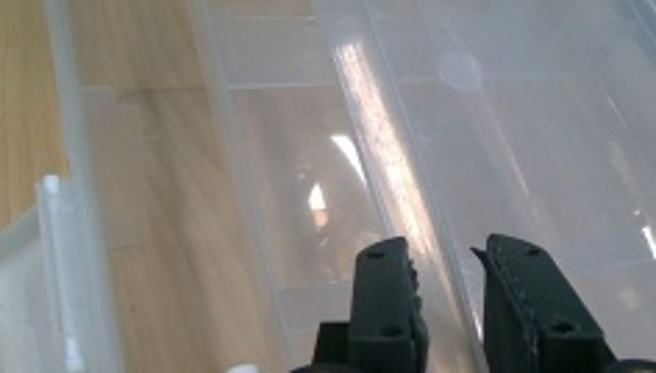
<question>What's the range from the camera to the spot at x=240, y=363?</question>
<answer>~0.263 m</answer>
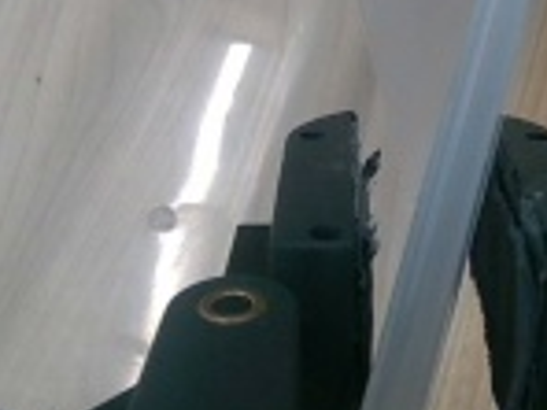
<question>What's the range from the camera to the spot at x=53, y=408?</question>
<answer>~0.177 m</answer>
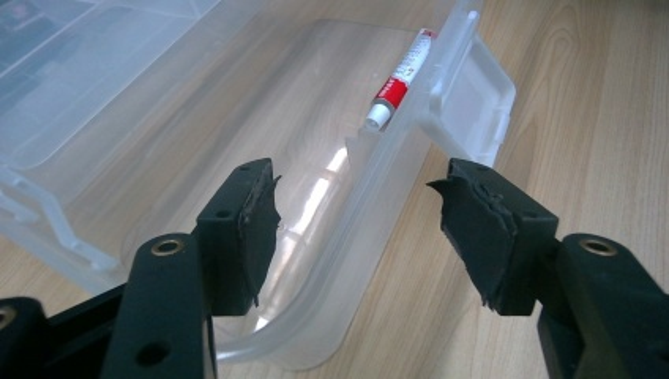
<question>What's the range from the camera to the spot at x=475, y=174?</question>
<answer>~0.096 m</answer>
